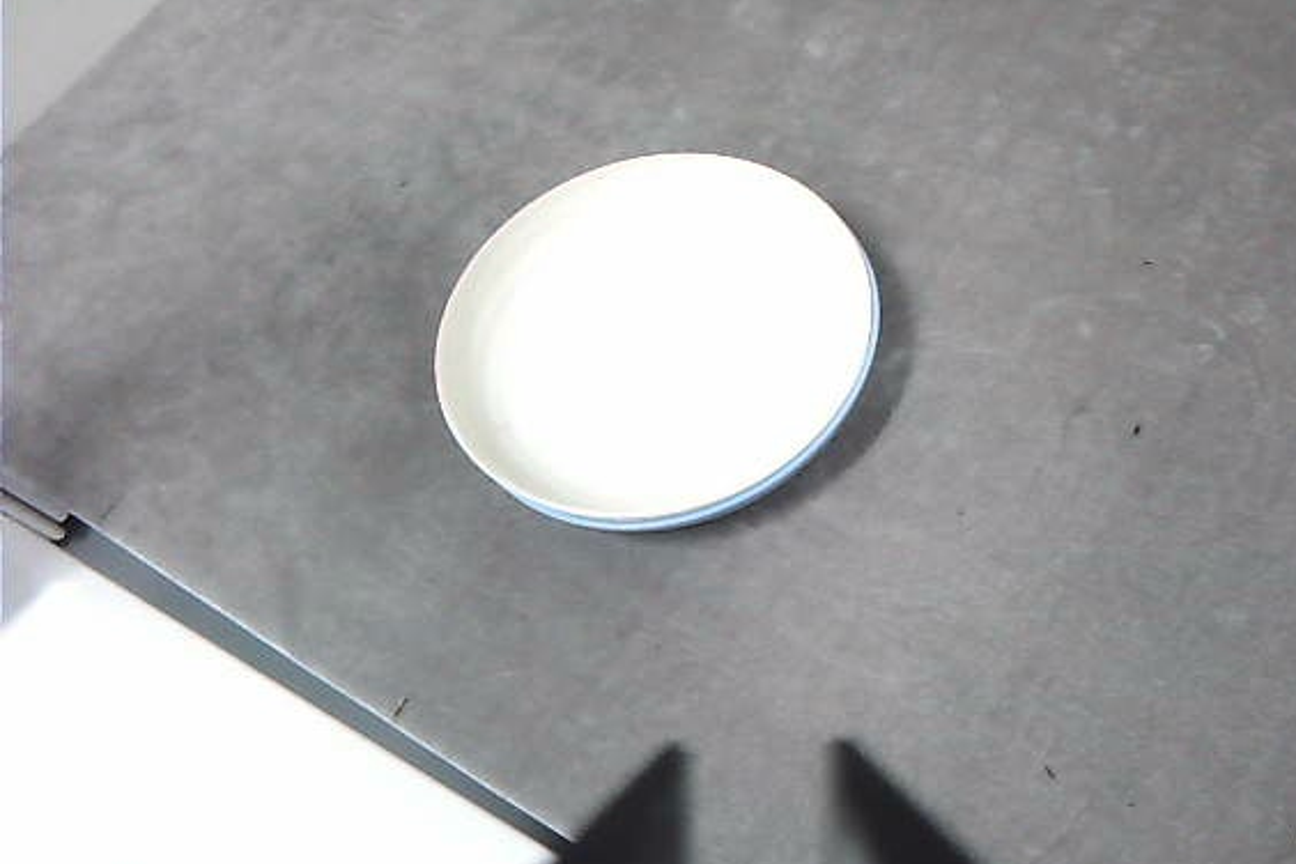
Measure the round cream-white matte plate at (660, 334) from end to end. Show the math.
Physical size ≈ 19.6 cm
Opposite edges: (508, 488), (807, 189)
Apparent size = sqrt((807 - 508)^2 + (488 - 189)^2) = 423 px
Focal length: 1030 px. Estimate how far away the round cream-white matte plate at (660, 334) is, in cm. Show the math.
Distance from the camera = focal length * physical size / apparent size = 1030 * 19.6 / 423 = 47.7 cm
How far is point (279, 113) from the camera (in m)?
0.656
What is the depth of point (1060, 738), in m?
0.378
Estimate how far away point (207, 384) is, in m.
0.560
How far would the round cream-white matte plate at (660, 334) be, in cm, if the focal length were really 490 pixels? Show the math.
Distance from the camera = focal length * physical size / apparent size = 490 * 19.6 / 423 = 22.7 cm
